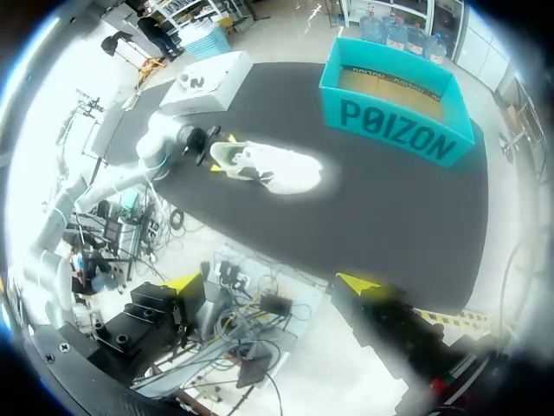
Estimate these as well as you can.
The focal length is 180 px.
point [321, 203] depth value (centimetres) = 44
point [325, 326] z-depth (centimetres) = 96
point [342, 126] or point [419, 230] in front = point [419, 230]
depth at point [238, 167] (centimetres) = 45
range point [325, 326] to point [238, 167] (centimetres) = 107
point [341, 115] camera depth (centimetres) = 40
